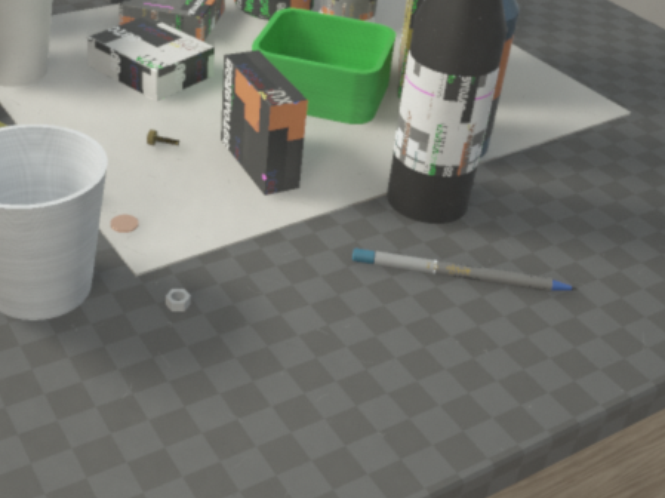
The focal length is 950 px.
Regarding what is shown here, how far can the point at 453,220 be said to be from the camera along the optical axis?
2.209 feet

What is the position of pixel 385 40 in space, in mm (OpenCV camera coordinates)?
(46, -180, 818)

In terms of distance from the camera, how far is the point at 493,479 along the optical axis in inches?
20.12

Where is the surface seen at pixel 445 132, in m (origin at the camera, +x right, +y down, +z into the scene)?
(0.074, -0.076, 0.624)

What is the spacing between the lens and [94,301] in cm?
57.3

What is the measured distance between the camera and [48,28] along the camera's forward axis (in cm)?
76.0

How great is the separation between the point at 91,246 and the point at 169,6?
376 mm

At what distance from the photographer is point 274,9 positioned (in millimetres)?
902

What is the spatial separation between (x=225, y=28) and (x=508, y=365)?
473 mm

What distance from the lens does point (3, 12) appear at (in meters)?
0.717

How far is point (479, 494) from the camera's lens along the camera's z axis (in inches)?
20.13

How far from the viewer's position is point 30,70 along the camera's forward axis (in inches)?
30.05

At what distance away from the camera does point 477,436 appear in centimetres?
51.8

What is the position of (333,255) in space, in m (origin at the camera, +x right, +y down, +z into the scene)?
(0.001, 0.004, 0.632)
